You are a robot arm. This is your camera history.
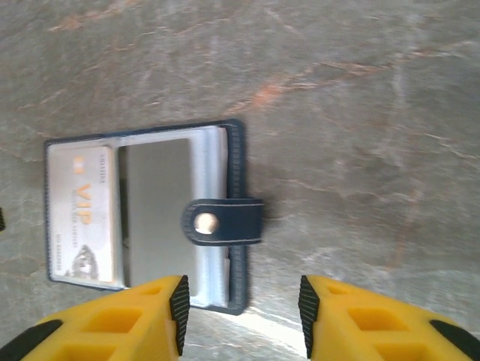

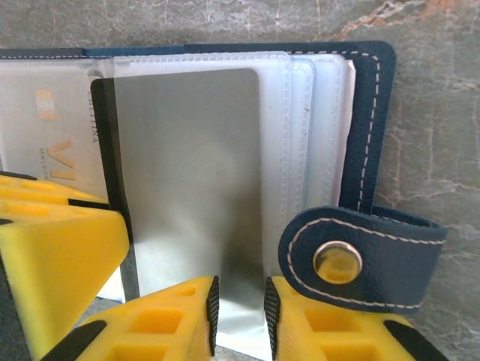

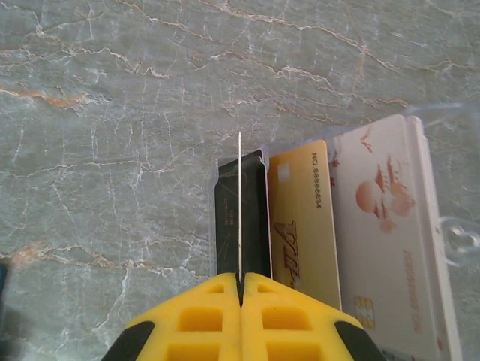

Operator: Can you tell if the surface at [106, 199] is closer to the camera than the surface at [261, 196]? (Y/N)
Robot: N
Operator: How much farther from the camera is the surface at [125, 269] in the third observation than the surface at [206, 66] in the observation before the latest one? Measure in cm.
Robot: 9.9 cm
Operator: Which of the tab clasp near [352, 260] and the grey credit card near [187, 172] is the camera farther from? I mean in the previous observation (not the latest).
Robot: the grey credit card
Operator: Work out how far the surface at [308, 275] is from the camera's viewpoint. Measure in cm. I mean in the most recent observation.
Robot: approx. 13.2 cm
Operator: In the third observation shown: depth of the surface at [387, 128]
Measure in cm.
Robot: approx. 11.5 cm
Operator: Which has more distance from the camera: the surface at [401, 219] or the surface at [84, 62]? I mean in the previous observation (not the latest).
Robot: the surface at [84, 62]
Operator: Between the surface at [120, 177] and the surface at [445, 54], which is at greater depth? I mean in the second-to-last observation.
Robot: the surface at [120, 177]
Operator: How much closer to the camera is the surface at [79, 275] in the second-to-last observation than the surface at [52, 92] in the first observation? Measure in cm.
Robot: 14.1 cm
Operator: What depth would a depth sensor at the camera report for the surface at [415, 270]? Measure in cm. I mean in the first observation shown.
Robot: approx. 12.6 cm
